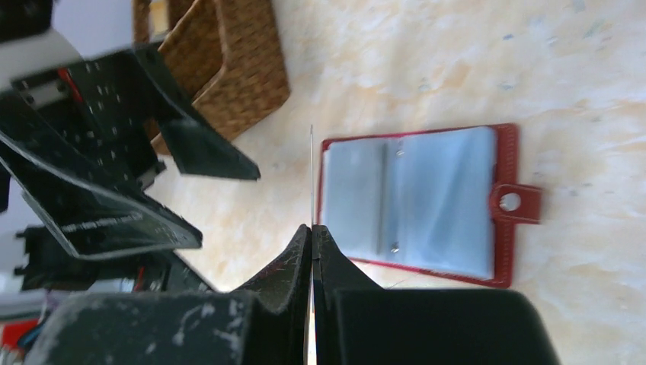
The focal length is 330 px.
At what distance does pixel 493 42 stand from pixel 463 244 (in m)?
0.138

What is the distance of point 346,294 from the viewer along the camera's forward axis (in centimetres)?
3.5

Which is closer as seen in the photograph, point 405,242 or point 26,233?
point 405,242

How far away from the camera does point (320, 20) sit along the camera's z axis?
12.93 inches

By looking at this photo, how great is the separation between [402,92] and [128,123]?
203 mm

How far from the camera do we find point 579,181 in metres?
0.184

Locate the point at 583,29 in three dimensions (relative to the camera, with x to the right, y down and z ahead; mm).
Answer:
(152, -91, 190)

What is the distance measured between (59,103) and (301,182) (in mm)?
193

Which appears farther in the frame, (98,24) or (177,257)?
(98,24)

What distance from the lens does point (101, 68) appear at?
0.208 meters

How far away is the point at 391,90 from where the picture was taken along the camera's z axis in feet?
0.880

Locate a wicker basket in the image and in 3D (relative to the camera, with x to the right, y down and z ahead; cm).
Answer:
[229,68], at (-8.3, -10.3, 29.1)

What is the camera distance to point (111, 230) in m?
0.194

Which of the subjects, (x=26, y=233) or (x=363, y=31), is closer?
(x=363, y=31)

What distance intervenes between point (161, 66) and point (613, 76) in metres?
0.282

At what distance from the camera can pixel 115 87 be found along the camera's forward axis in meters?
0.217

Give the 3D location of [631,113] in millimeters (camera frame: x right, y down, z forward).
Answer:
(164, -38, 174)

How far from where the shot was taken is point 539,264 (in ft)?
0.631
